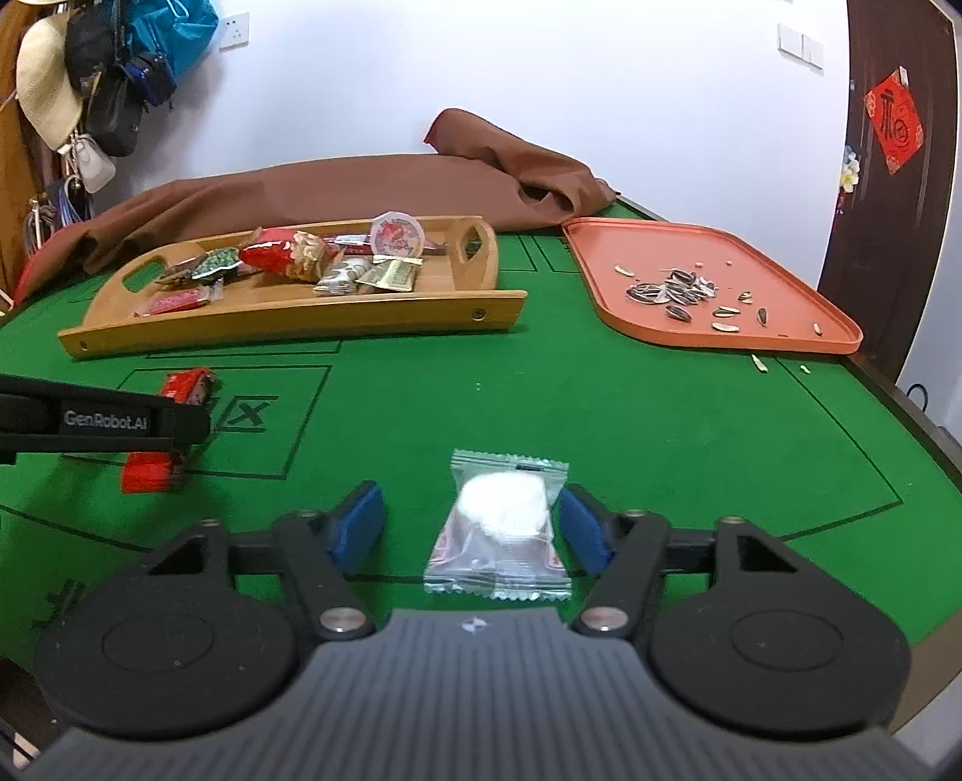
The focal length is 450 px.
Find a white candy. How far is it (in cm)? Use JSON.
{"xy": [505, 503], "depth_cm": 13.5}
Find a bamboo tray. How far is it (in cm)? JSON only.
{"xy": [456, 297], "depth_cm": 28.0}
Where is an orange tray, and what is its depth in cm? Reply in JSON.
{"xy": [646, 248], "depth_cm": 48.0}
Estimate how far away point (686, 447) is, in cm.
20.2
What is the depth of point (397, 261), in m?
0.348
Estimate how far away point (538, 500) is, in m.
0.136
